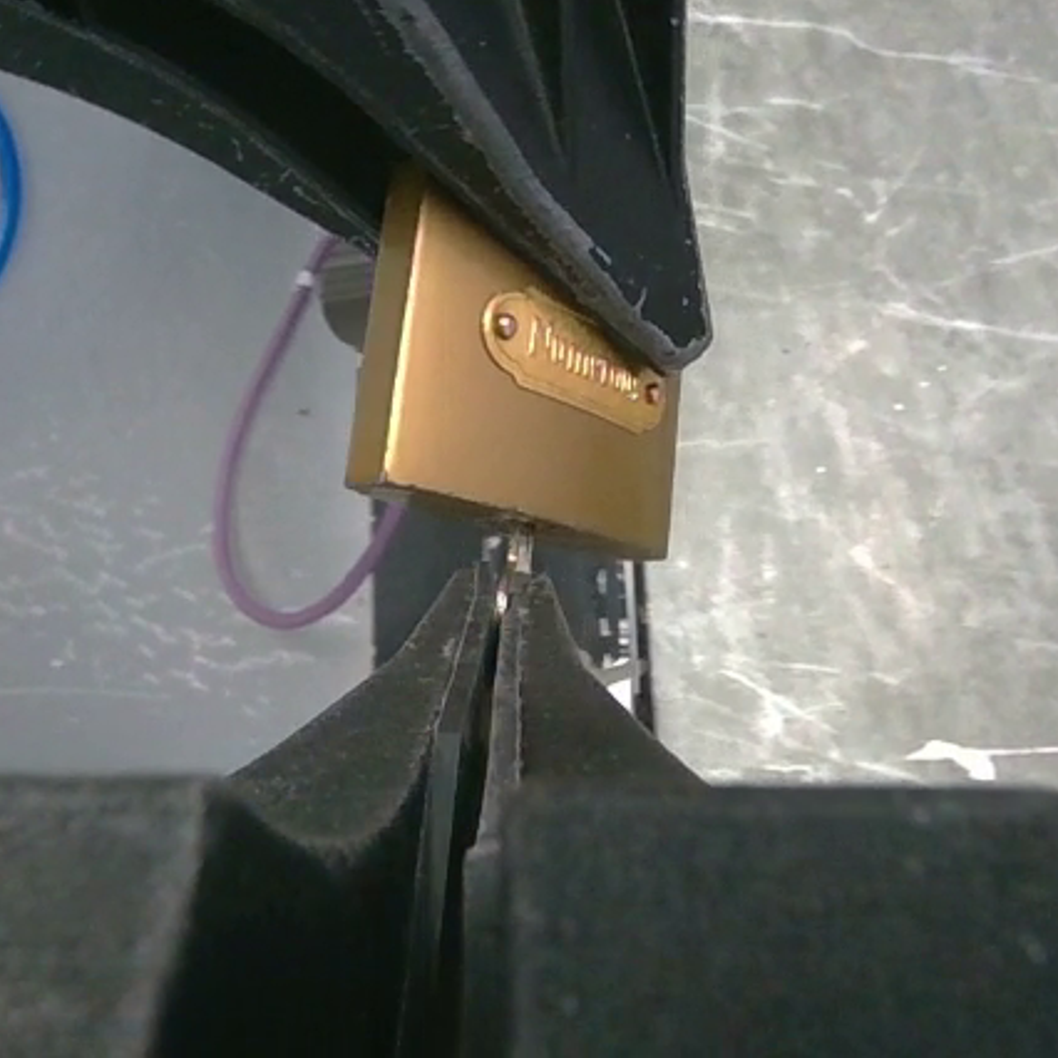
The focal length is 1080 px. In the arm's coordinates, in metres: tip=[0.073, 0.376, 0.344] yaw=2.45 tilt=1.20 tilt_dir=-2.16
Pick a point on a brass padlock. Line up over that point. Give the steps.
Brass padlock: pixel (512, 430)
Going straight down, the gripper lands at: (725, 741)
Offset right in the image: about 0.006 m (measured parallel to the ground, though from here the point appears left of the landing spot)
Offset up in the image: about 0.018 m
Image right, in the arm's axes = (cos(yaw), sin(yaw)) = (cos(2.45), sin(2.45)) = (-0.770, 0.638)
Image up, in the arm's axes = (-sin(yaw), cos(yaw)) = (-0.638, -0.770)
Move = offset right * image right + offset up * image up = 0.006 * (-0.770, 0.638) + 0.018 * (-0.638, -0.770) = (-0.016, -0.010) m
New position = tip + move = (0.073, 0.376) + (-0.016, -0.010) = (0.057, 0.366) m
Distance to move = sqrt((-0.016)^2 + (-0.010)^2) = 0.019 m
Lined up to begin with (within 0.02 m)? 0.019 < 0.02, so yes
